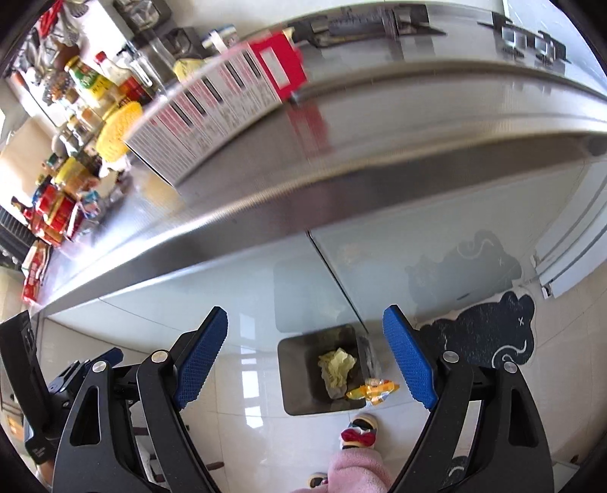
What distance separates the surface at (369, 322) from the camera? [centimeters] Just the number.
52.3
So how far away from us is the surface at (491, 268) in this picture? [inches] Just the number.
13.6
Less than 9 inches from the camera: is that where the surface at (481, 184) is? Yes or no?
yes
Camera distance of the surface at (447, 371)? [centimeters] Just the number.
6.1
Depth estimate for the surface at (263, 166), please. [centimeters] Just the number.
12.7
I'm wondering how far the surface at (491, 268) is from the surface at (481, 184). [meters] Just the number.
0.358
